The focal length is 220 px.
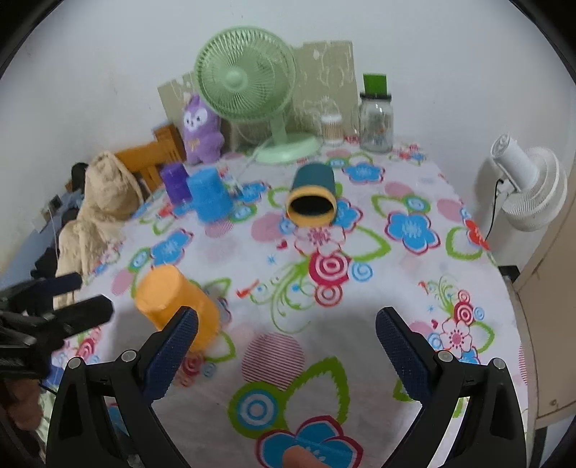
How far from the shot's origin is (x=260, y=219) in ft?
1.119

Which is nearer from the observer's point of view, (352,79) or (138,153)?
(352,79)

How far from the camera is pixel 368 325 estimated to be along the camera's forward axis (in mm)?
194

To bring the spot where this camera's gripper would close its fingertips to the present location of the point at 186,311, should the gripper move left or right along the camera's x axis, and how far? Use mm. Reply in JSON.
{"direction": "left", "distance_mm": 52}

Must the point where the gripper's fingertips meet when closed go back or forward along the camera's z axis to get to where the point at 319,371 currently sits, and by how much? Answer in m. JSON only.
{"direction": "forward", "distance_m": 0.044}

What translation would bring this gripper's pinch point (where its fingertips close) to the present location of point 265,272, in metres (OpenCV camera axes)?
(-0.026, -0.005, 0.135)

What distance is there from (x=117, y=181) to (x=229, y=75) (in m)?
0.633

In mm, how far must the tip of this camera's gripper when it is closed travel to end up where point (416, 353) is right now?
79

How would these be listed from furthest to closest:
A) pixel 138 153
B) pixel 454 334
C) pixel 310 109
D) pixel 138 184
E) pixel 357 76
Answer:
1. pixel 138 184
2. pixel 138 153
3. pixel 310 109
4. pixel 357 76
5. pixel 454 334

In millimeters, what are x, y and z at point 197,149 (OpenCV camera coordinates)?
(-250, -272, 547)

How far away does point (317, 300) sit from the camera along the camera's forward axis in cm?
22.6

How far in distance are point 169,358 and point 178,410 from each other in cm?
15.3

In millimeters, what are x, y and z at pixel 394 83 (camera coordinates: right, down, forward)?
(287, -435, 419)

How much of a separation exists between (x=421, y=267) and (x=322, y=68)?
53.3cm

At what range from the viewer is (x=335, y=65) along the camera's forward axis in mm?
420

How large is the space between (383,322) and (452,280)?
0.177 metres

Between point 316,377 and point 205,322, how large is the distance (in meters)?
0.114

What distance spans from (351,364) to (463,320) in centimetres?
13.1

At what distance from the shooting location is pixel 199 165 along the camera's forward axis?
59.1 centimetres

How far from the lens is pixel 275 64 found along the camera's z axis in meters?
0.297

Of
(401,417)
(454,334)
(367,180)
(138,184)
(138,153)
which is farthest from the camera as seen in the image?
(138,184)

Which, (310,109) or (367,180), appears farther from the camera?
(310,109)

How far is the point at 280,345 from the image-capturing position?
198 millimetres

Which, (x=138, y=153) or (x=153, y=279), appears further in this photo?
(x=138, y=153)

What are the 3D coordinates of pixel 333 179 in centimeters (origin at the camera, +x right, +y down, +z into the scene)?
(7.1, -10.1, 32.0)

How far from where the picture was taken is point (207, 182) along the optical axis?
1.014 ft

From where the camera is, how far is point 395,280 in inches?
8.73
